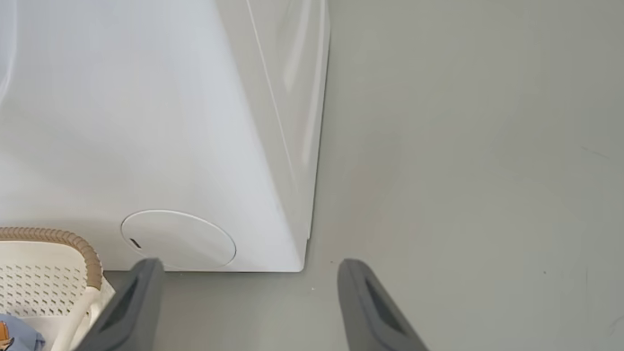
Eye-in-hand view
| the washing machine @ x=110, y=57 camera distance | 232 millimetres |
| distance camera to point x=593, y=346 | 361 millimetres |
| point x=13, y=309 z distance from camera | 434 millimetres |
